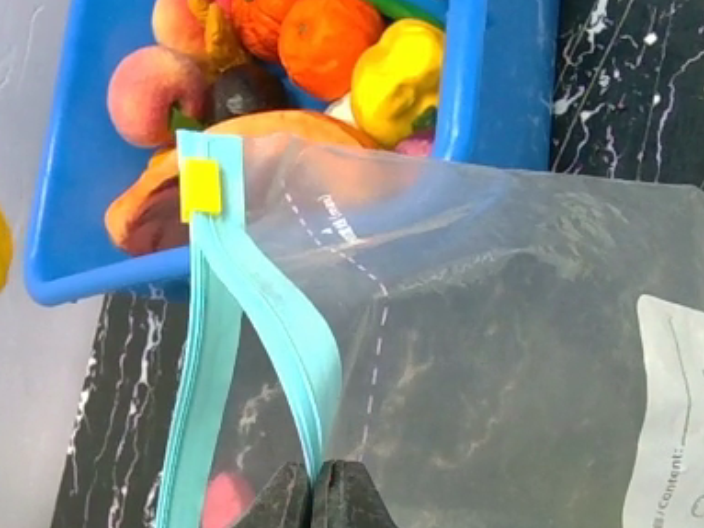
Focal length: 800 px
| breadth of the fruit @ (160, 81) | 2.8 inches |
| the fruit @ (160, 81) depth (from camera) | 22.0 inches |
